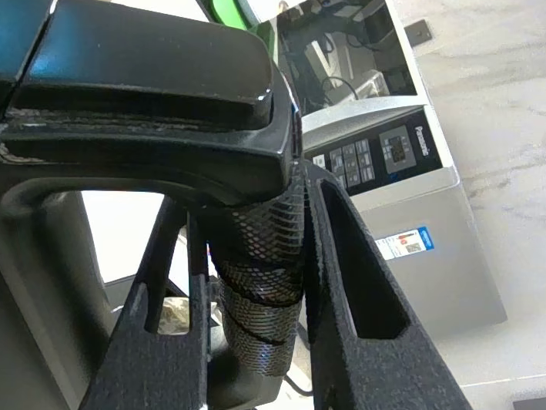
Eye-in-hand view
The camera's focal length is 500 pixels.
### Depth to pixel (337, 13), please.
72.2 cm, roughly.

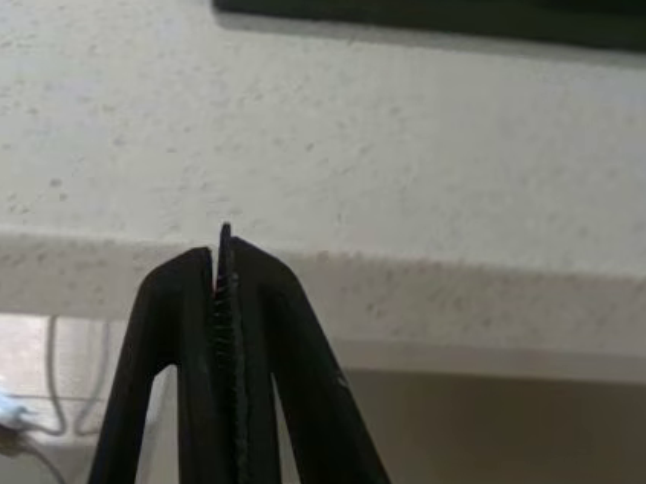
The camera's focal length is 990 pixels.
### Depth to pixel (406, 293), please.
33.1 cm, roughly.

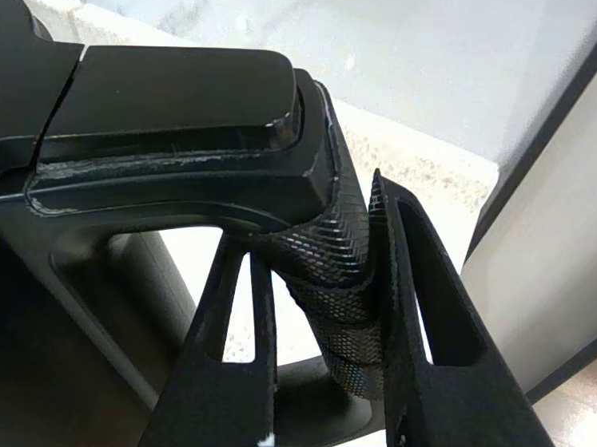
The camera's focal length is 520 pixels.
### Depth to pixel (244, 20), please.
41.5 cm, roughly.

